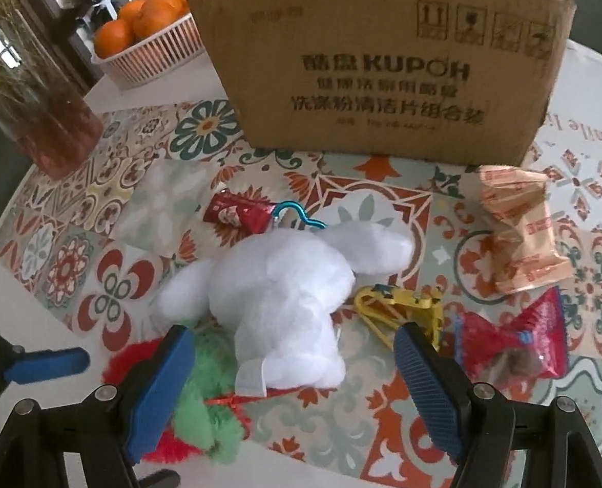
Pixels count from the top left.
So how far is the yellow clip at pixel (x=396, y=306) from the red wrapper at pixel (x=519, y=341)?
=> 75 millimetres
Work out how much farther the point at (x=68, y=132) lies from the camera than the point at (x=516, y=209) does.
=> 153 millimetres
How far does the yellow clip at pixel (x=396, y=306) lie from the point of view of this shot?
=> 172 millimetres
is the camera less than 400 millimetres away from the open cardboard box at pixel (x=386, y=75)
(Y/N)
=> Y
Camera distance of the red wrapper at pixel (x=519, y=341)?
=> 133 millimetres
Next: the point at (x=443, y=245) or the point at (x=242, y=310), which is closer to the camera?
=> The point at (x=242, y=310)
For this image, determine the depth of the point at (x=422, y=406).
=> 86 millimetres
